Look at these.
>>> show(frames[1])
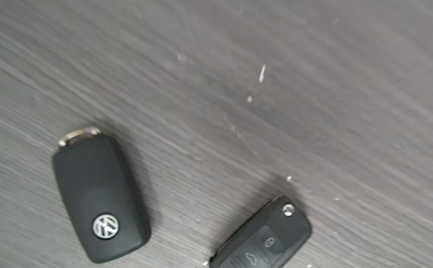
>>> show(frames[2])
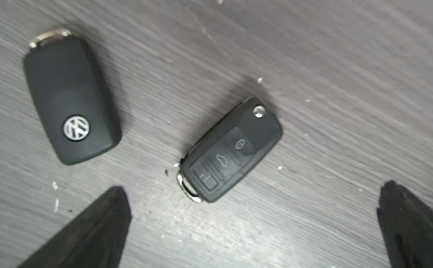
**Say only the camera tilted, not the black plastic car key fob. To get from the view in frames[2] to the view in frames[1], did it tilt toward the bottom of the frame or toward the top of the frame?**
Toward the top of the frame.

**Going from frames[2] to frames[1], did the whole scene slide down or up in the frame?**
Down.

